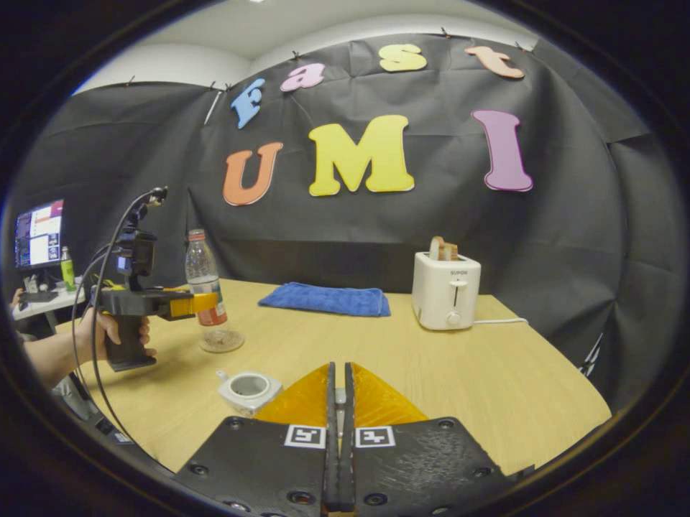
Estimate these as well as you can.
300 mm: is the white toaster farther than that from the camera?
yep

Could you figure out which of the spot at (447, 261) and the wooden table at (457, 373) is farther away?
the spot at (447, 261)

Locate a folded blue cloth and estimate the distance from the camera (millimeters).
(326, 299), 668 mm

